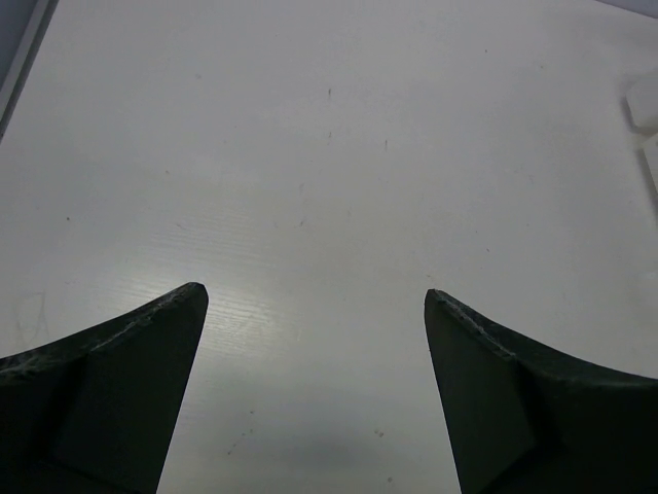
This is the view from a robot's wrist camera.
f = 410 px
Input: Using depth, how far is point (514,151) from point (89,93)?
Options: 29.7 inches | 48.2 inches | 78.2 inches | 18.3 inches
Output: 18.3 inches
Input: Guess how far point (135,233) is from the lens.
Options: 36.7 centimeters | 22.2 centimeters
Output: 36.7 centimeters
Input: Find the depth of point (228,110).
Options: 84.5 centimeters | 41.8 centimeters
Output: 41.8 centimeters
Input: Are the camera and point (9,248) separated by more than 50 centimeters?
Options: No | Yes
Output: No
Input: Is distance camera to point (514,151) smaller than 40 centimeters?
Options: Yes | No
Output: No
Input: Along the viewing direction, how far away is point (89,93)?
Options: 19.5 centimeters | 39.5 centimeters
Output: 39.5 centimeters
